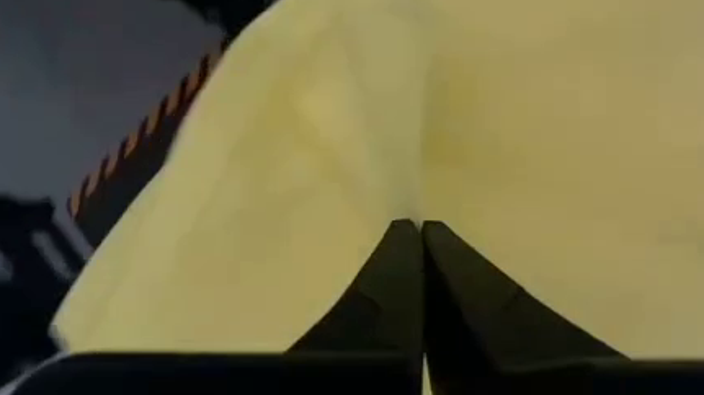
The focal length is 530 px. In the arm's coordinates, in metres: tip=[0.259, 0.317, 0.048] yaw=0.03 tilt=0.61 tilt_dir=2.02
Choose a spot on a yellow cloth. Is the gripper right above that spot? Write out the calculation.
Yellow cloth: at (565, 74)
Where the gripper would land: (443, 245)
Offset right in the picture ≈ 0.039 m
Offset up in the picture ≈ 0.050 m
Picture right, in the arm's axes = (cos(yaw), sin(yaw)) = (cos(0.03), sin(0.03)) = (1.000, 0.030)
Picture up, in the arm's axes = (-sin(yaw), cos(yaw)) = (-0.030, 1.000)
Move = offset right × picture right + offset up × picture up = 0.039 × (1.000, 0.030) + 0.050 × (-0.030, 1.000) = (0.037, 0.051) m
New position = tip + move = (0.259, 0.317) + (0.037, 0.051) = (0.296, 0.368) m
Distance to move = √(0.037² + 0.051²) = 0.063 m
Lined up (within 0.02 m)? 0.063 ≥ 0.02, so no
